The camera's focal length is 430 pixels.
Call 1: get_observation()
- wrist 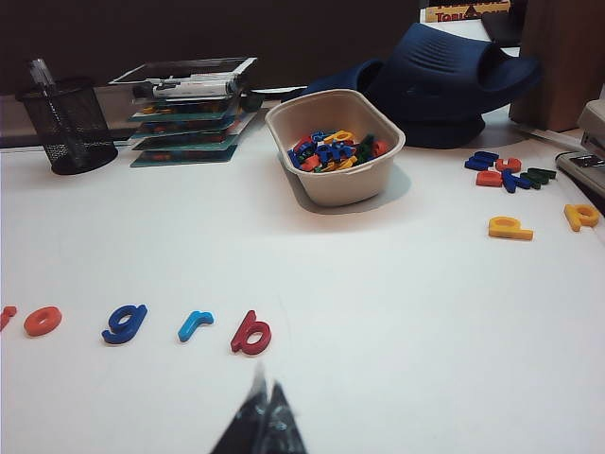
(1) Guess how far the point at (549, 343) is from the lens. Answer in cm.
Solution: 25.8
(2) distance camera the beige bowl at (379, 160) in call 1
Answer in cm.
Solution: 37.3
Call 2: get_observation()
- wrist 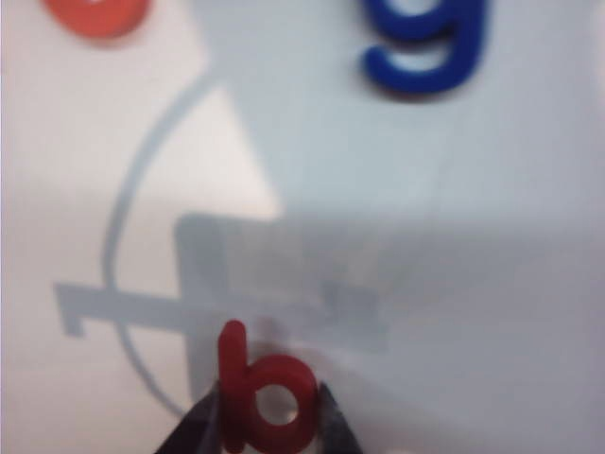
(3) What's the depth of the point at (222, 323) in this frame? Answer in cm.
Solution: 11.5
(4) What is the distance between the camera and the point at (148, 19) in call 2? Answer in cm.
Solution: 9.0
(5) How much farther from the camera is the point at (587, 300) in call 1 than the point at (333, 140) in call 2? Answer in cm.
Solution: 19.2
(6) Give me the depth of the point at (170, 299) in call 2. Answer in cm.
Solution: 11.6
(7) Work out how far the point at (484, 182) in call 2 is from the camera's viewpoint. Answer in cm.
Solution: 8.8
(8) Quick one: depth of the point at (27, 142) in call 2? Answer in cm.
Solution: 10.7
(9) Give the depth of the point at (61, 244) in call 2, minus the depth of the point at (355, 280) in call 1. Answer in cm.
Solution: -20.7
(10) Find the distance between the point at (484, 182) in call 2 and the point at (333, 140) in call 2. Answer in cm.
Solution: 3.2
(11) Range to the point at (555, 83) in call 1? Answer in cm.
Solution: 46.4
